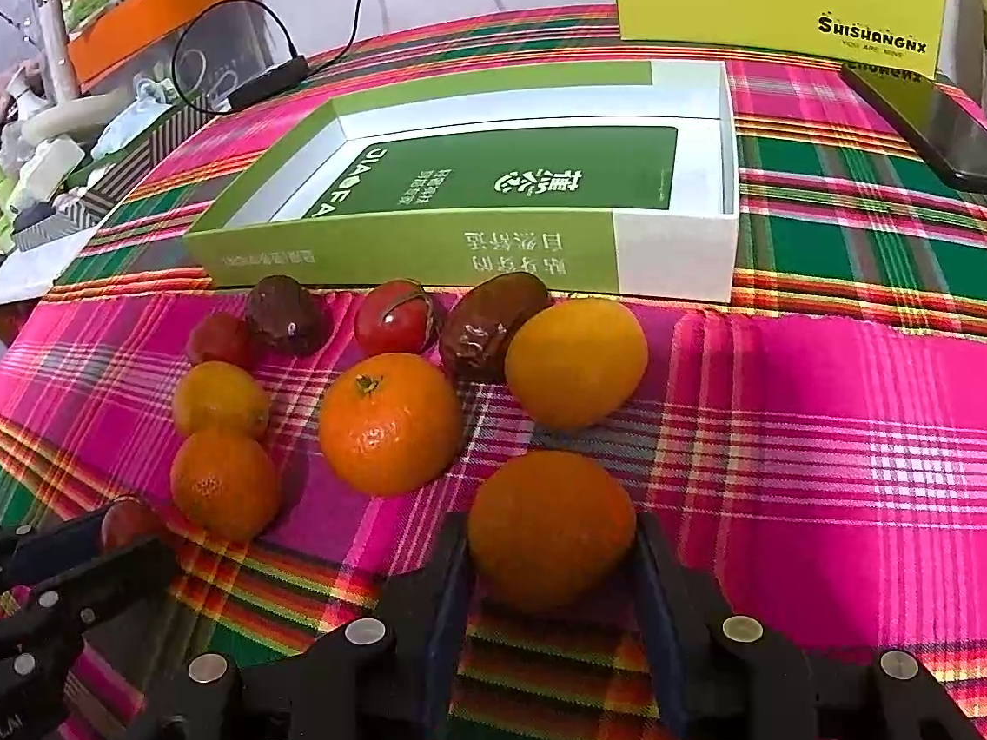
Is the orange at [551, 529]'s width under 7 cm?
Yes.
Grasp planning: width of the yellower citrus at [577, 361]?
3.8 cm.
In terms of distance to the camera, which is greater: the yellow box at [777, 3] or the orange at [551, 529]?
The yellow box.
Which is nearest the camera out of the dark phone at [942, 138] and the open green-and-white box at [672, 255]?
The open green-and-white box.
